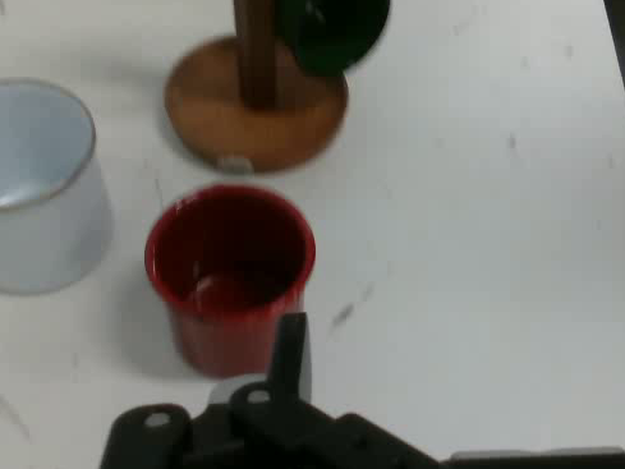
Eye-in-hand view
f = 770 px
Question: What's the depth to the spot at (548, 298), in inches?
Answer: 21.6

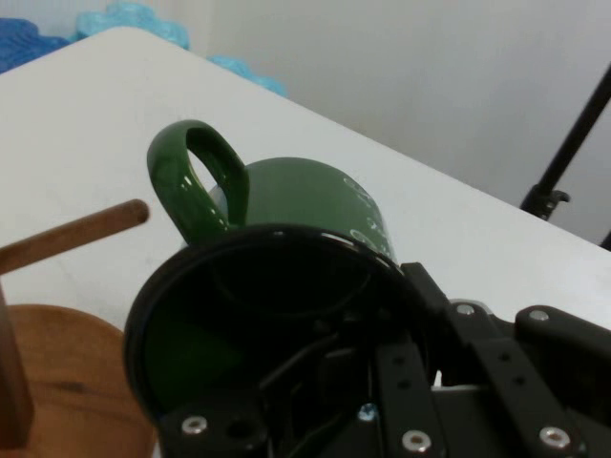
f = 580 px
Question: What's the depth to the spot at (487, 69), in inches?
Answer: 36.1

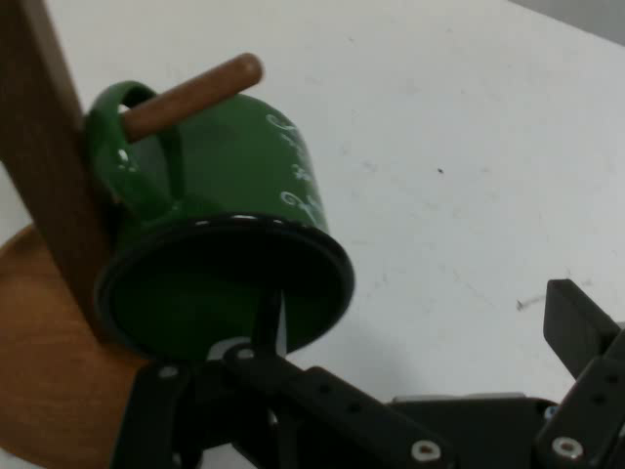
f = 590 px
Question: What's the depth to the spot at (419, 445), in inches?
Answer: 3.7

